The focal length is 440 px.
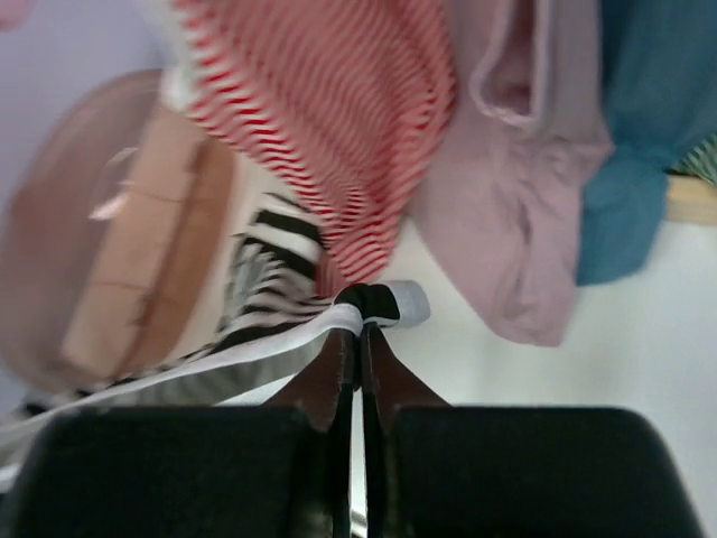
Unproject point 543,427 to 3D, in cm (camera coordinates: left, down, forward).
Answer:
(-1.4, 1.2, 3.3)

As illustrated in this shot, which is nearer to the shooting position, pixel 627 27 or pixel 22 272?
pixel 627 27

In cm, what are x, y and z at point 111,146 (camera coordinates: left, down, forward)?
(40.0, -20.3, 69.2)

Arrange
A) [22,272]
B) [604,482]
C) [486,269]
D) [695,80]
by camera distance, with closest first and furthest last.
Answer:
[604,482]
[695,80]
[486,269]
[22,272]

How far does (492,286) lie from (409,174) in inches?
5.22

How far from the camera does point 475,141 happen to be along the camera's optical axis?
40.1 cm

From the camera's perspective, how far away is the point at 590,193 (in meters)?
0.343

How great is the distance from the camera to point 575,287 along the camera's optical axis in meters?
0.372

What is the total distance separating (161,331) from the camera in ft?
1.674

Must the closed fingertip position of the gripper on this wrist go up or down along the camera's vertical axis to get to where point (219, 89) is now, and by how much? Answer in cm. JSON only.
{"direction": "up", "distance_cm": 12.7}

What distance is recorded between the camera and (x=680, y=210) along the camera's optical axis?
341 millimetres

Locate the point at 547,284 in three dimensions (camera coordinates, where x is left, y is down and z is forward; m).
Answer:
(-0.159, 0.009, 0.376)

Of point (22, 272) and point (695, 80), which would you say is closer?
point (695, 80)

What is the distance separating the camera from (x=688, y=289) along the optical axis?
34.9 centimetres

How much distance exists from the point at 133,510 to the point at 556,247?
0.375 metres

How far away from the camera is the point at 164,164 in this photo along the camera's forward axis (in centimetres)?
67.9

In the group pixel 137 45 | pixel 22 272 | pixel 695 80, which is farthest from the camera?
pixel 137 45

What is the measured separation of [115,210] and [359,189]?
53.8 centimetres

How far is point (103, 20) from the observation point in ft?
2.290

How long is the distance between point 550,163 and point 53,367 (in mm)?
638

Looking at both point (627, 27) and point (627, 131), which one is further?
point (627, 131)

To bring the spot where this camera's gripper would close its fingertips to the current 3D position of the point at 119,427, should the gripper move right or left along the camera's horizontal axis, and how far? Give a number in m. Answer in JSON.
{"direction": "left", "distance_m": 0.017}

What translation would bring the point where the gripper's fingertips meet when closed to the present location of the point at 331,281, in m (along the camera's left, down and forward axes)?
(0.033, -0.011, 0.325)

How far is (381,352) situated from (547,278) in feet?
1.000

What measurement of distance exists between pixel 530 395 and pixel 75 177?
71.4cm

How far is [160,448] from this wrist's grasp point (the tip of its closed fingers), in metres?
0.118

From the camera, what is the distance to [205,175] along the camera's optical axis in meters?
0.514
